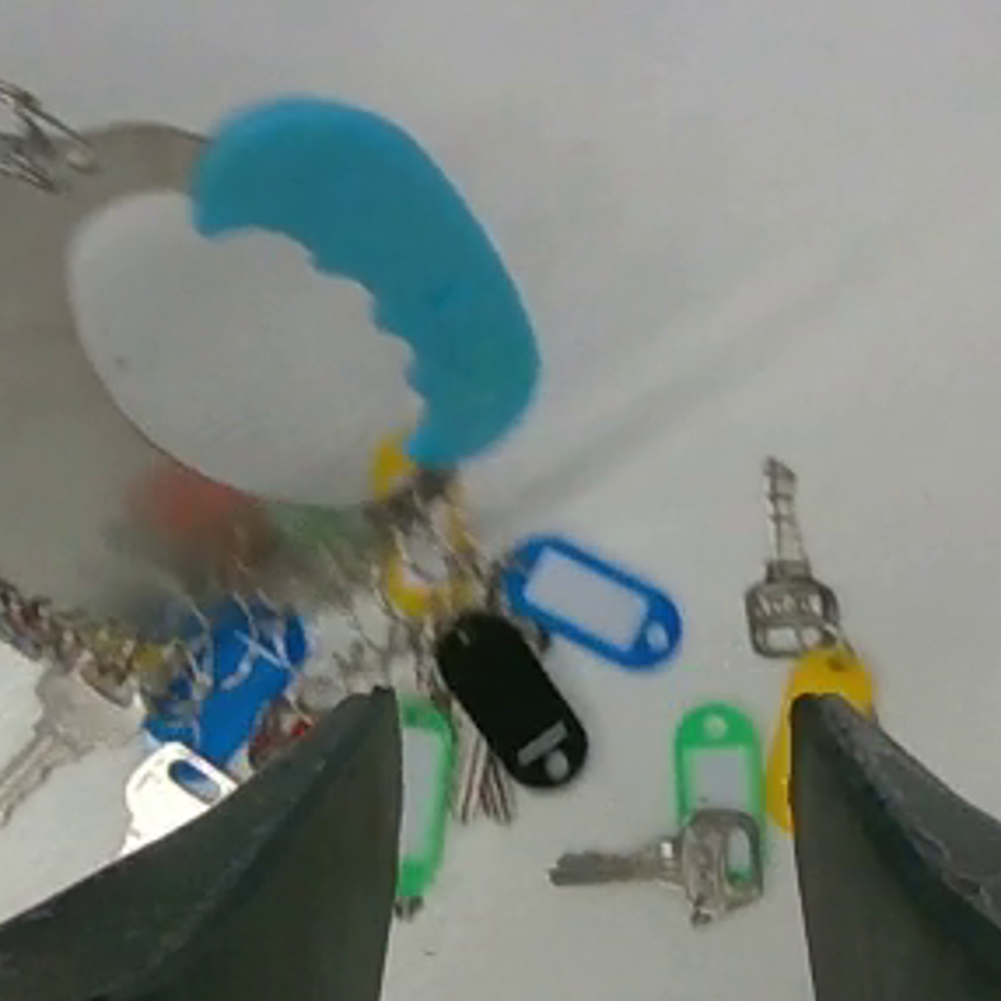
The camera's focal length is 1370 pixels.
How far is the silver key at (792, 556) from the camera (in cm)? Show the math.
True size: about 4.8 cm
Endpoints: (792, 474), (792, 656)
Apparent size = 656 - 474 = 182 px
Depth = focal length * true size / apparent size = 1370 * 4.8 / 182 = 36.1 cm
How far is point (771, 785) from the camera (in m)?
0.347
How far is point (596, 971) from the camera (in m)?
0.334
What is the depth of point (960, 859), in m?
0.097
